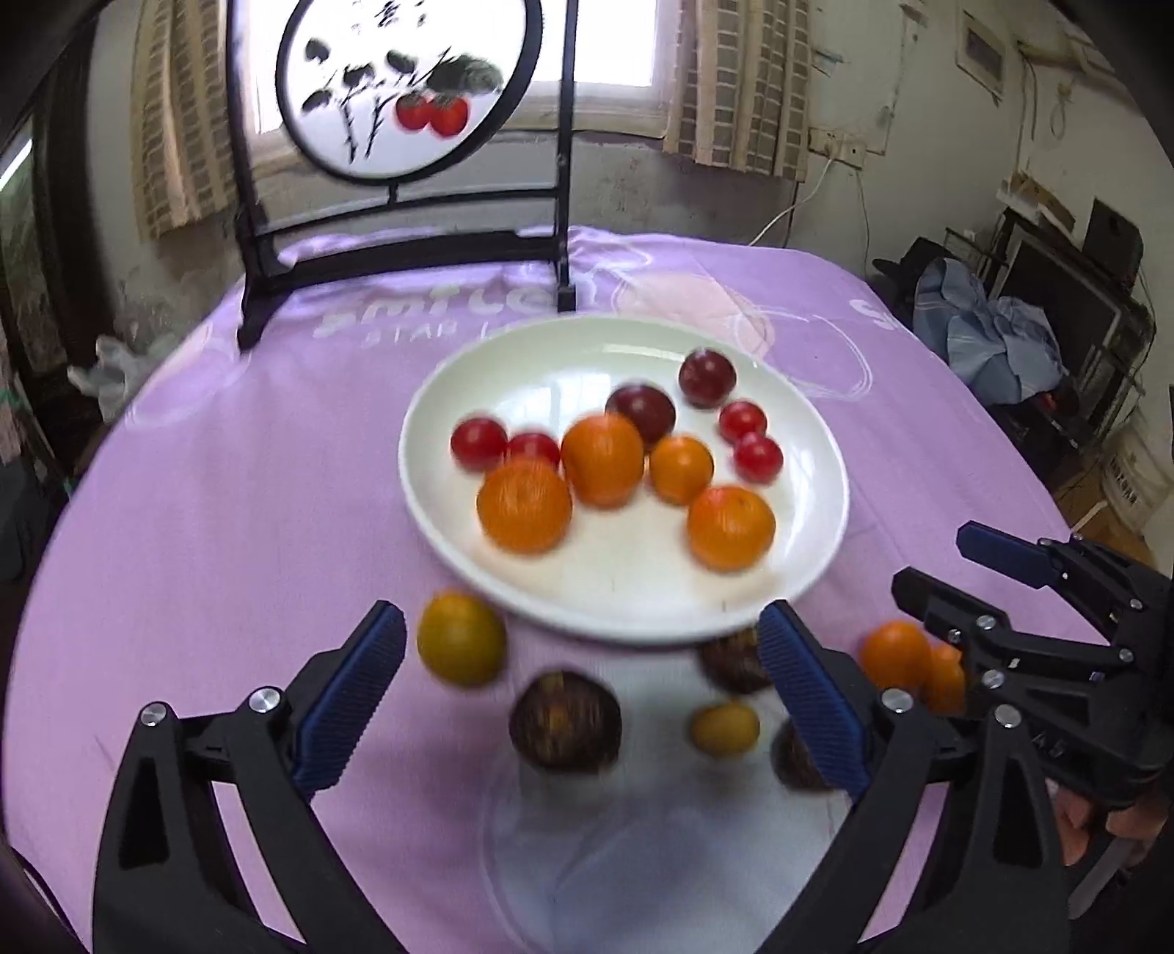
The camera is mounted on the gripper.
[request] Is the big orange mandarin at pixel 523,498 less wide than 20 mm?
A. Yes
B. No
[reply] B.
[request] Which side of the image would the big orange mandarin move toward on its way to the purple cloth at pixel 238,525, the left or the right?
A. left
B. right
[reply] A.
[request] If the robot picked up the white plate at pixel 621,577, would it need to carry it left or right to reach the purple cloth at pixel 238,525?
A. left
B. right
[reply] A.
